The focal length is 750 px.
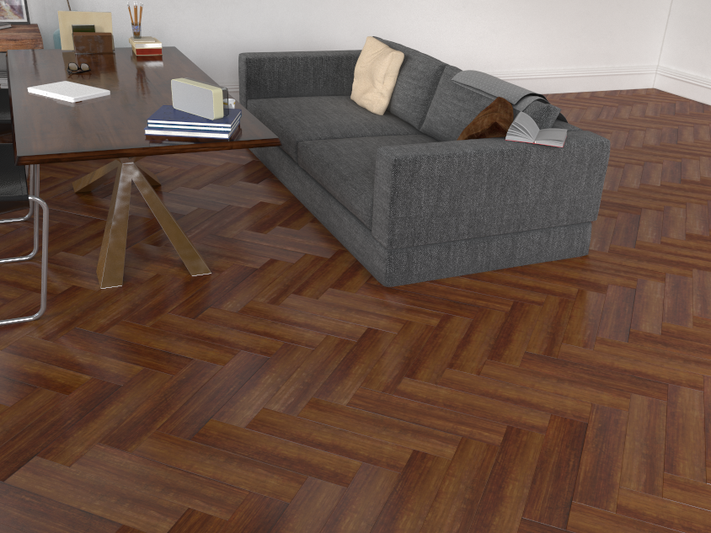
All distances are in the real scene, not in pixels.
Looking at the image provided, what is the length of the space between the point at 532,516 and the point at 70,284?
236 cm

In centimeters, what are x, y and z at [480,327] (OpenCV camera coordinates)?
(55, 27, 328)

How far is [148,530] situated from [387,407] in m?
0.95

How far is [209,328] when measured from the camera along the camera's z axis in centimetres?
319

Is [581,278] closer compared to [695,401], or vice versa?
[695,401]

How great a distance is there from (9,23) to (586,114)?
4884 millimetres

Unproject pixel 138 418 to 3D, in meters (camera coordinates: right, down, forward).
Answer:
(-0.76, 0.53, 2.61)

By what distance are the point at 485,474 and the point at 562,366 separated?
789mm

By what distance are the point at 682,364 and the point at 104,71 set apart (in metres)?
3.33

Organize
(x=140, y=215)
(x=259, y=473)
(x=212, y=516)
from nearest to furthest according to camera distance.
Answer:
(x=212, y=516) < (x=259, y=473) < (x=140, y=215)

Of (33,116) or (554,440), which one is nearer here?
(554,440)

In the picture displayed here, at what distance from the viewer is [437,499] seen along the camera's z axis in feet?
7.53

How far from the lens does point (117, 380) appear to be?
2825 millimetres

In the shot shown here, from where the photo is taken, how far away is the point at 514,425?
2.65m

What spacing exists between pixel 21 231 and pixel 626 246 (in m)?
3.32

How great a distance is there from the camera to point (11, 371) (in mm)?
2852

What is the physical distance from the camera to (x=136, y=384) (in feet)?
9.20

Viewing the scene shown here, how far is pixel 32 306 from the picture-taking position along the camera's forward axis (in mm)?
3308

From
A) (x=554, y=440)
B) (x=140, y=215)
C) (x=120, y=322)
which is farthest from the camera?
(x=140, y=215)

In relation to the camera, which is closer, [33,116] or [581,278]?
[33,116]

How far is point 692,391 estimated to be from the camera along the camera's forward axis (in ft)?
9.46

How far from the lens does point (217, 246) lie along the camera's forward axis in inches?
156

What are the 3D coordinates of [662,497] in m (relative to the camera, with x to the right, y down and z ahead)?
(0.98, 0.74, 2.34)
